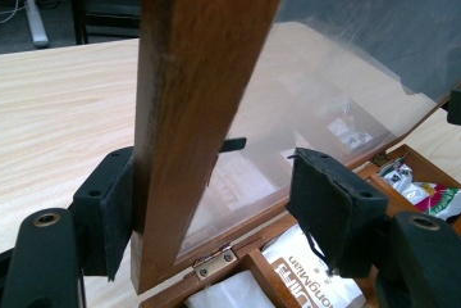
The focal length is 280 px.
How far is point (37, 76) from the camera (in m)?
0.301
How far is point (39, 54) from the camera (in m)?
0.328
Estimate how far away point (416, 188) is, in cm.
21.8
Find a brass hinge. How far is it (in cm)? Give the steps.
Position in the image: (209, 265)
Edge pixels: (196, 272), (232, 252)
Span in the image = sqrt((232 - 196)^2 + (272 - 252)^2) = 41 px
Physical span ≈ 2.3 cm
Distance = focal length * physical span / span in the image = 280 * 2.3 / 41 = 15.7 cm
